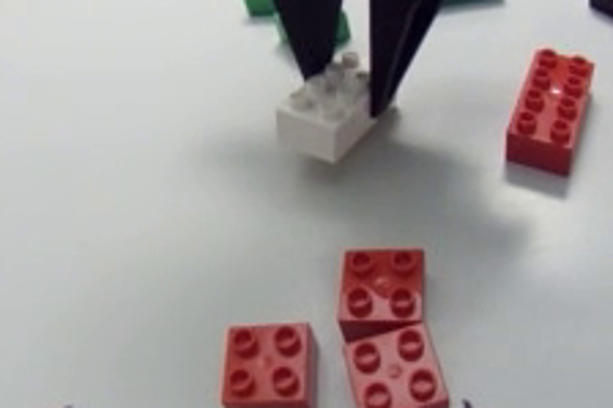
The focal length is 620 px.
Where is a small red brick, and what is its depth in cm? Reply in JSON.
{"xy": [395, 384], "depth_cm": 20.8}
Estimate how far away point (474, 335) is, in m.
0.23
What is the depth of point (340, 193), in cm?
28.4
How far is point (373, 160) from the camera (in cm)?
29.0
